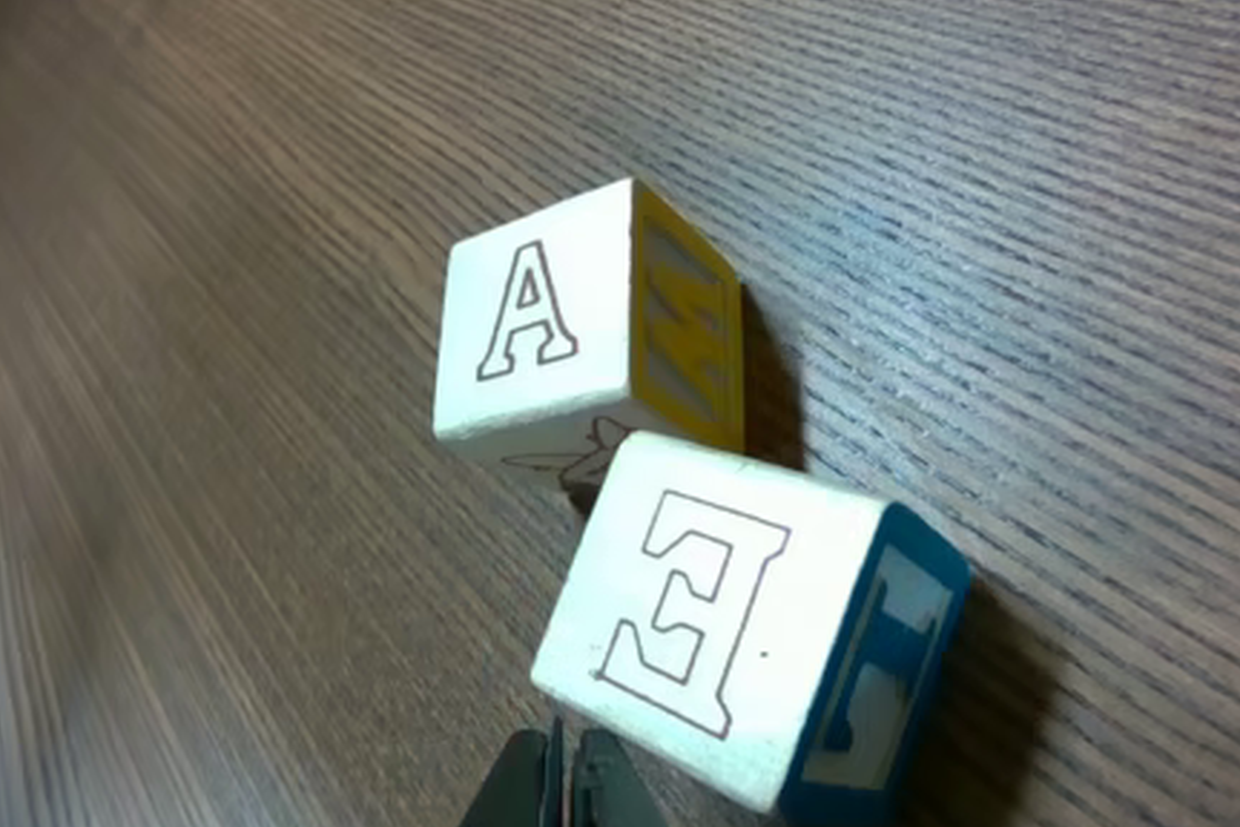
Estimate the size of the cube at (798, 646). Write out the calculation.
Real size ~ 4.1 cm
Opposite edges: (572, 565), (931, 694)
Apparent size = sqrt((931 - 572)**2 + (694 - 565)**2) = 381 px
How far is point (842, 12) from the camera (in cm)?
14.1
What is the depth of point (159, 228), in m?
0.263
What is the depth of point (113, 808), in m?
0.189
